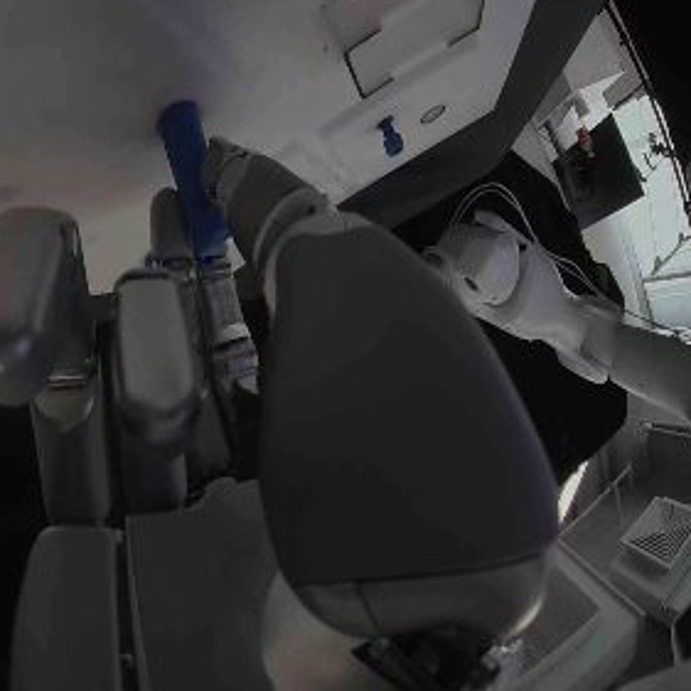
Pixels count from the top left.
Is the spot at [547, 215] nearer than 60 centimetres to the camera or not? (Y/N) N
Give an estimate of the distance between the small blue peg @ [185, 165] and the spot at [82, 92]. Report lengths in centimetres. About 4.2 centimetres apart.
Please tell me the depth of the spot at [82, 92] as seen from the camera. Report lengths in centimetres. The depth is 6.6 centimetres.
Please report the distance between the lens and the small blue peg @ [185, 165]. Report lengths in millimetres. Looks like 100 millimetres.
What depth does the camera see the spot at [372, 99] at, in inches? About 6.8 inches from the camera.
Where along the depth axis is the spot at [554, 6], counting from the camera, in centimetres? The camera is 15.2 centimetres from the spot at [554, 6].
